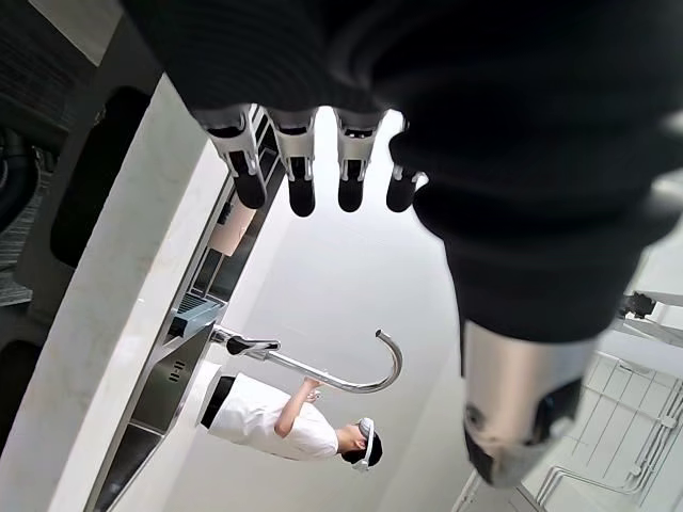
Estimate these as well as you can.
camera to the surface at [495, 379] longer than camera to the surface at [303, 142]? (yes/no) Answer: No.
Is the surface at [653, 366] at a shallower depth than the surface at [537, 264]? (yes/no) Answer: No.
From the camera, how far is the surface at [76, 373]? Roughly is fine. Reply in plain English. Answer: Seen from the camera, the surface at [76, 373] lies at a depth of 30 centimetres.
Depth comparison between the surface at [649, 380] and the surface at [138, 445]: which is farther? Reply in plain English. Answer: Between the surface at [649, 380] and the surface at [138, 445], the object deeper in the scene is the surface at [649, 380].
How far is the surface at [138, 445] away from the surface at [303, 142]? Roughly is fine. Reply in plain English. Answer: The surface at [138, 445] and the surface at [303, 142] are 74 centimetres apart.
